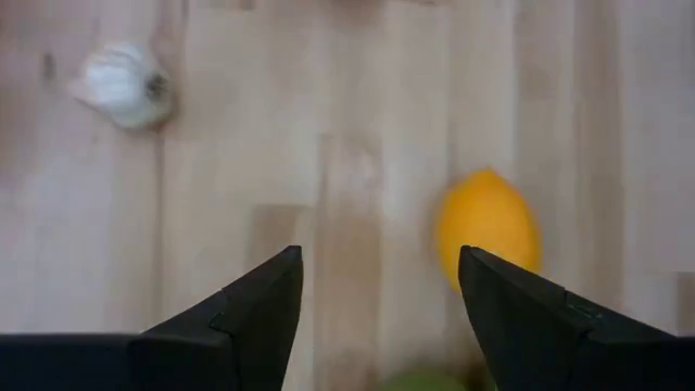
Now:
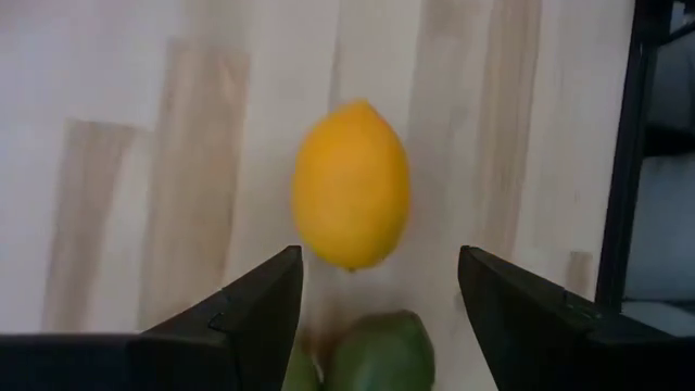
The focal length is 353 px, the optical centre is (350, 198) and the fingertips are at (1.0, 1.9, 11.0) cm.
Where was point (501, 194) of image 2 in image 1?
[604, 227]
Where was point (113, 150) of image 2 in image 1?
[285, 226]
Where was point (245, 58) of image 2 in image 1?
[378, 141]
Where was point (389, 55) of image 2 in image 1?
[492, 123]
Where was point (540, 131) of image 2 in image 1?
[631, 170]
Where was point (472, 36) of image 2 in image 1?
[559, 96]
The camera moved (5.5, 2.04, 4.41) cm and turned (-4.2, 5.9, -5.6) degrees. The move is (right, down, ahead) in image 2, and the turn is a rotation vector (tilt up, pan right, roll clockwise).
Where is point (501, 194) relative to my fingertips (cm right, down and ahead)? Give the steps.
In image 1: (604, 227)
Lens distortion: small
With the camera's turn undone = (604, 227) rotated by (4.2, -5.9, 5.6) degrees = (549, 221)
Shift in x = 549 − 501 = 48 px
Pixels from centre = 549 − 350 = 199 px
Depth = (focal length × move right − pixels from centre × move ahead) / shift = (353 × 5.5 − 199 × 4.41) / 48 = (1941.5 − 877.59) / 48 = 1063.91 / 48 = 22.2 cm
Right of the camera = (x − centre x) × depth / focal length = (501 − 350) × 22.2 / 353 = 9.5 cm
Down from the camera = (y − centre y) × depth / focal length = (194 − 198) × 22.2 / 353 = -0.3 cm
Offset = (right, down, depth) − fingertips = (9.5, -0.3, 22.2) − (1.0, 1.9, 11.0) = (8.5, -2.2, 11.2) cm
Between the fingers? no
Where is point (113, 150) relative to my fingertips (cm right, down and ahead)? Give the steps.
In image 1: (285, 226)
Lens distortion: small
With the camera's turn undone = (285, 226) rotated by (4.2, -5.9, 5.6) degrees = (246, 192)
Shift in x = 246 − 113 = 133 px
Pixels from centre = 246 − 350 = -104 px
Depth = (focal length × move right − pixels from centre × move ahead) / shift = (353 × 5.5 − (-104) × 4.41) / 133 = (1941.5 − (-458.64)) / 133 = 2400.14 / 133 = 18.0 cm
Right of the camera = (x − centre x) × depth / focal length = (113 − 350) × 18.0 / 353 = -12.1 cm
Down from the camera = (y − centre y) × depth / focal length = (150 − 198) × 18.0 / 353 = -2.4 cm
Offset = (right, down, depth) − fingertips = (-12.1, -2.4, 18.0) − (1.0, 1.9, 11.0) = (-13.1, -4.3, 7.0) cm
Between the fingers? no
